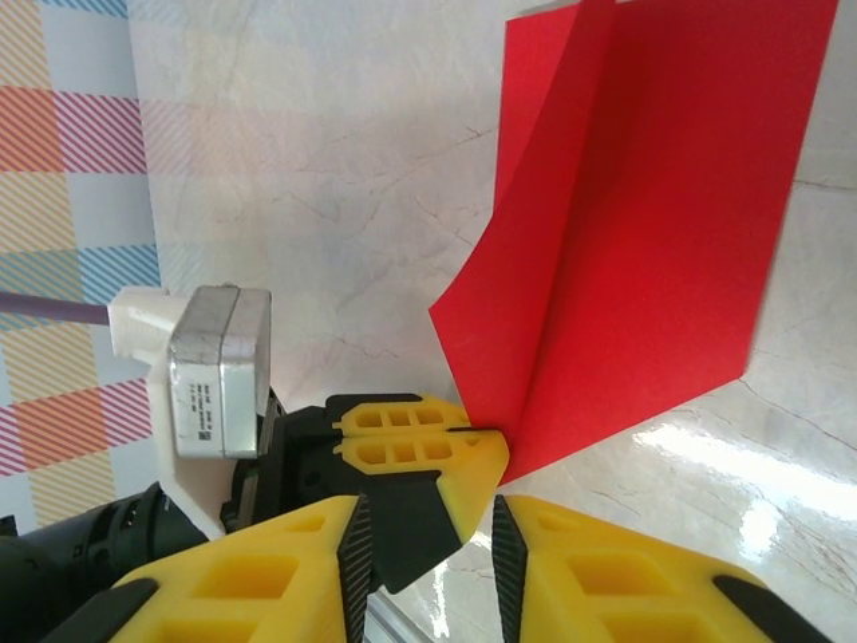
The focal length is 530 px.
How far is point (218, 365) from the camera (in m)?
0.139
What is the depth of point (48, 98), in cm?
57.4
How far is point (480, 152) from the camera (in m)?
0.200
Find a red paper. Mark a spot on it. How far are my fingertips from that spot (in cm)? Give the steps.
Where the fingertips would meet: at (430, 521), depth ~ 9.3 cm
Red paper: at (603, 302), depth ~ 16.9 cm
Ahead = object depth - fingertip depth = 16.9 - 9.3 = 7.6 cm
Right of the fingertips ~ 5.7 cm
Down from the fingertips ~ -4.2 cm
Total distance = sqrt(ahead**2 + right**2 + down**2) = sqrt(7.6**2 + 5.7**2 + (-4.2)**2) = 10.4 cm
